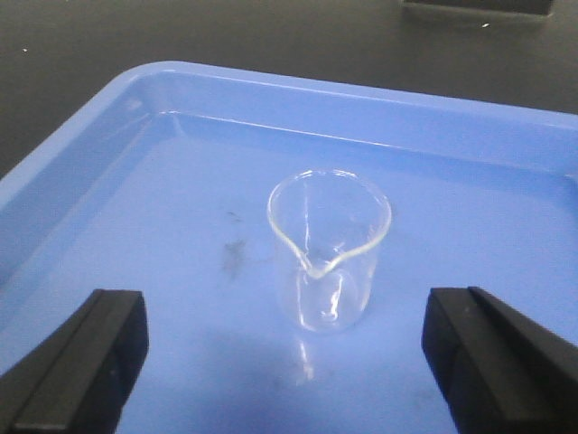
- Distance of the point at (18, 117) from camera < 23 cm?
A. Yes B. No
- B
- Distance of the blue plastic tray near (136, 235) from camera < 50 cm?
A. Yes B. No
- A
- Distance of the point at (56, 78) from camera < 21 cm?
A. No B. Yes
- A
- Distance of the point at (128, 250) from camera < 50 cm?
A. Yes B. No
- A
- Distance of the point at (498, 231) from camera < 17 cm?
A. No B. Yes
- A
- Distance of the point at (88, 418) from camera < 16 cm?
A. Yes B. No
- A
